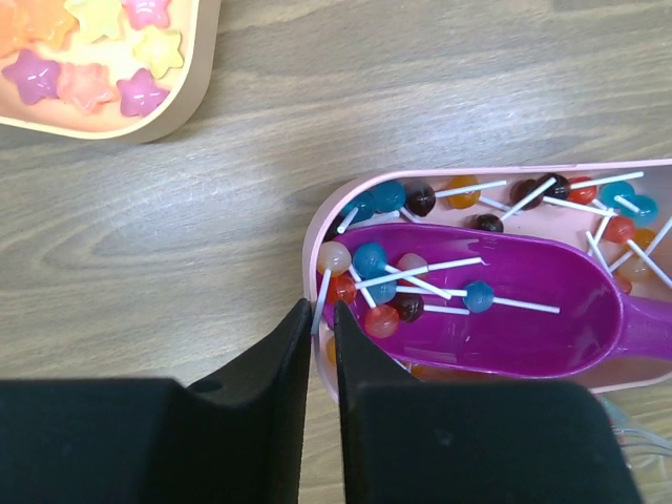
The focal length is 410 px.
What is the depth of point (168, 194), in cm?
19.5
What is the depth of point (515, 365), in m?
0.170
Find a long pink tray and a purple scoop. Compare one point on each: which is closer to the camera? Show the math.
Long pink tray: at (633, 372), depth ≈ 18.3 cm
Purple scoop: at (601, 324), depth ≈ 15.8 cm
Compare the depths: 15.8 < 18.3
Closer: purple scoop
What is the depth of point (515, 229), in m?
0.204
